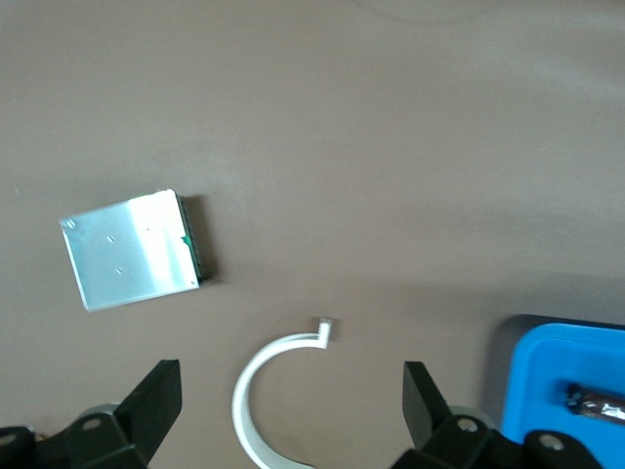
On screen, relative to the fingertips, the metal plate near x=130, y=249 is higher.
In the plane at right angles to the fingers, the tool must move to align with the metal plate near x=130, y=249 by 0.176 metres left and 0.032 metres up.
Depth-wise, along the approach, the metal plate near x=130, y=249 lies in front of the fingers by 0.218 metres.
